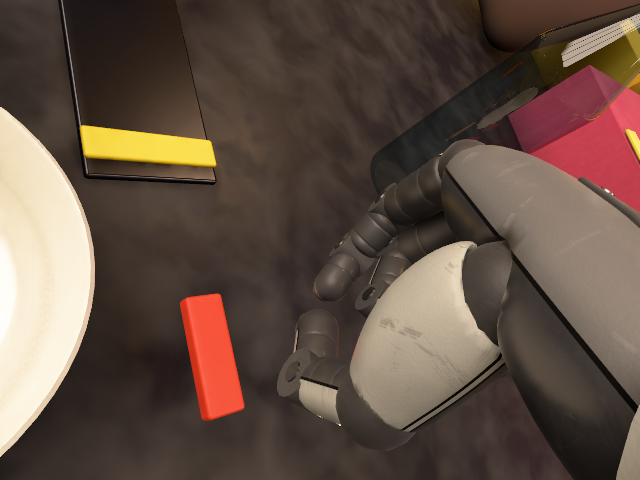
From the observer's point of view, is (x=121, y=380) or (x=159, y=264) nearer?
(x=121, y=380)

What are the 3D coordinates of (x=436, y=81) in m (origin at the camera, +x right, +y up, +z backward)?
(0.147, 0.199, -0.564)

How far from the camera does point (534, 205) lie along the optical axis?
7.6cm

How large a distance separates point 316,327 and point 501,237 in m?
0.07

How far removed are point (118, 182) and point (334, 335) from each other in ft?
0.60

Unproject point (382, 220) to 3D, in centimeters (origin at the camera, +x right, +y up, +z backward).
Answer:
(2.1, 0.6, -14.8)

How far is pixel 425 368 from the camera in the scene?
7.8cm

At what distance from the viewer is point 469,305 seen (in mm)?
75

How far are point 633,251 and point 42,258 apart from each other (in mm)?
210

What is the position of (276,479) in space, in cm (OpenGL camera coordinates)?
(-2.4, -13.4, -25.1)

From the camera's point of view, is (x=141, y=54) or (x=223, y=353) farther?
(x=141, y=54)

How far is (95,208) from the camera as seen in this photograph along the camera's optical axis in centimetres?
24.5

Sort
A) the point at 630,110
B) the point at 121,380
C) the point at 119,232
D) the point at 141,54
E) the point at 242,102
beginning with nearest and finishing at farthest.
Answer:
the point at 121,380, the point at 119,232, the point at 141,54, the point at 242,102, the point at 630,110

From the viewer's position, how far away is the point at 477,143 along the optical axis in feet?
0.38

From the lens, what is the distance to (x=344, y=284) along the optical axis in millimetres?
147

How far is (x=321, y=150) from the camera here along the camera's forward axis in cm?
37.9

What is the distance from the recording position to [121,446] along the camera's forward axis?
0.693 feet

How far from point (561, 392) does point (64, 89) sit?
11.40 inches

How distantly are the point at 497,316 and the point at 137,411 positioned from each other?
203 millimetres

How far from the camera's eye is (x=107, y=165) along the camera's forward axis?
0.25 meters

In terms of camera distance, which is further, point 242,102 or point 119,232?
point 242,102

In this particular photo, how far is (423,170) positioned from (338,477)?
0.22 meters

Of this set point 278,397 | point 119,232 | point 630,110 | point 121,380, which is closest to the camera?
point 121,380
